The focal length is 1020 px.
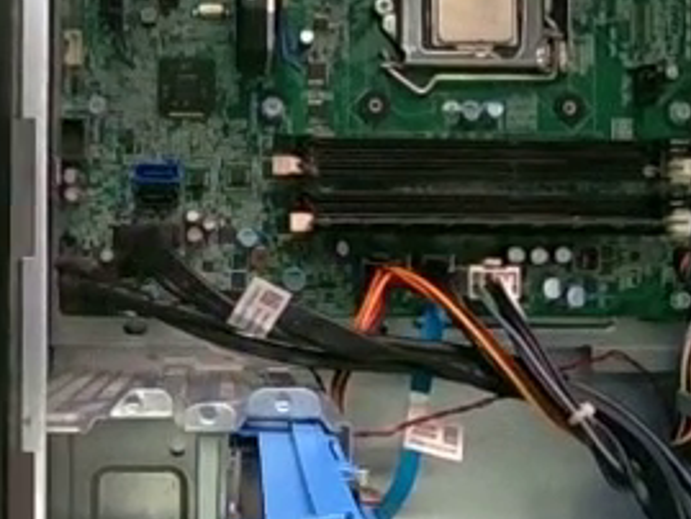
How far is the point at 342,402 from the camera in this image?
34.2 centimetres

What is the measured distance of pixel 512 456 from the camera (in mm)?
413

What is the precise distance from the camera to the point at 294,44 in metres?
0.384

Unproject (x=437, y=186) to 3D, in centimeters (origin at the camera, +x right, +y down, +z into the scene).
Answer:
(3.4, -2.7, 38.6)

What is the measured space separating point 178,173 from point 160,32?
2.16 inches

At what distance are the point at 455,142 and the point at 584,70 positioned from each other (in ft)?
0.195

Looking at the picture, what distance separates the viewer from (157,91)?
1.237ft

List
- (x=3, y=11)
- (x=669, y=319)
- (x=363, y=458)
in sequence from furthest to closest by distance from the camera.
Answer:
1. (x=669, y=319)
2. (x=363, y=458)
3. (x=3, y=11)

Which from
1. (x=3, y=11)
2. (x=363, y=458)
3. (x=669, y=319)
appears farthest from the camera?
(x=669, y=319)

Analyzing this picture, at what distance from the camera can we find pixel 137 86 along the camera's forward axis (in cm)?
37.7

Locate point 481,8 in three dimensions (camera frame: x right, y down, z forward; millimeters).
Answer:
(50, -94, 390)

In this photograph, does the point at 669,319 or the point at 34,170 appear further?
the point at 669,319

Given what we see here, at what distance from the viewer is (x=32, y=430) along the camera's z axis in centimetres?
22.7

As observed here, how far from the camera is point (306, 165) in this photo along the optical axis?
374mm

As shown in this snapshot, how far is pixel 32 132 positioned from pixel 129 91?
0.506 feet

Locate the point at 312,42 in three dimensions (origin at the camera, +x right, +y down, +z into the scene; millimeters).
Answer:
(-13, -82, 386)

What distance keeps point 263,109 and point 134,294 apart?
96 mm

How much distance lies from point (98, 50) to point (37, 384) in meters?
0.183

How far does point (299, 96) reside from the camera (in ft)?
1.262

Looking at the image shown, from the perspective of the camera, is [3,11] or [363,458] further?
[363,458]

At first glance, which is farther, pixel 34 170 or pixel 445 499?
pixel 445 499

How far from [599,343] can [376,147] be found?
11.7 centimetres

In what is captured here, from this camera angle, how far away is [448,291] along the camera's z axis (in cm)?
34.8
